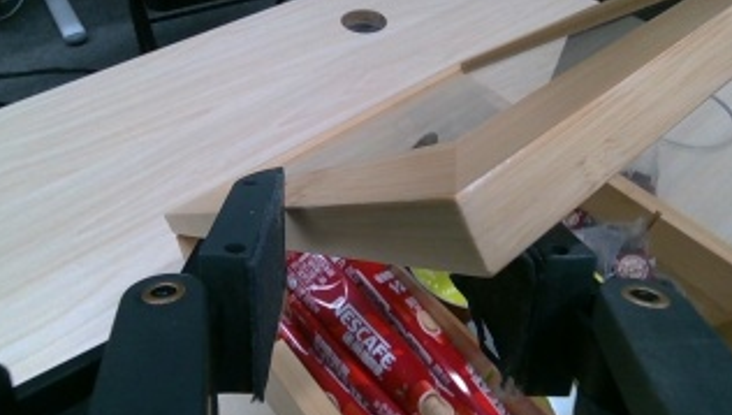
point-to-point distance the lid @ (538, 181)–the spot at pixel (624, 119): 2.2 cm
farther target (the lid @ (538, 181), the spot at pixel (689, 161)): the spot at pixel (689, 161)
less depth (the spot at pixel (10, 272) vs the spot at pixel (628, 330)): the spot at pixel (628, 330)
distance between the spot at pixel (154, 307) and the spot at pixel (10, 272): 32.7 cm
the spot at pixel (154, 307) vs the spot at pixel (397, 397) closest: the spot at pixel (154, 307)
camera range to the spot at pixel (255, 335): 7.6 cm
